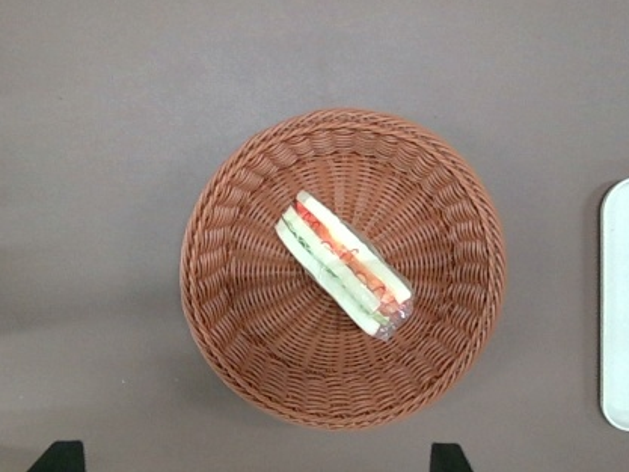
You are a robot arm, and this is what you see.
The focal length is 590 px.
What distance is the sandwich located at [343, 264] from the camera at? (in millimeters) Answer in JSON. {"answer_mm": 481}
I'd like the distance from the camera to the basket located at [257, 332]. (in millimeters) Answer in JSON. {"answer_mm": 568}
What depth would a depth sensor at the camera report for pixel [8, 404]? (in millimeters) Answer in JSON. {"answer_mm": 573}
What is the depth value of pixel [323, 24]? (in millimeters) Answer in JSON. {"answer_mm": 551}
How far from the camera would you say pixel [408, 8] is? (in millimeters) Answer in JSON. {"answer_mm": 554}
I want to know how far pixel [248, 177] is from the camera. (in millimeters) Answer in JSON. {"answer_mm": 530}
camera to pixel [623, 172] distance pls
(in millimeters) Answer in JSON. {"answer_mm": 584}
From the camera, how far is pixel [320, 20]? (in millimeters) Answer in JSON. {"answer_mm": 551}
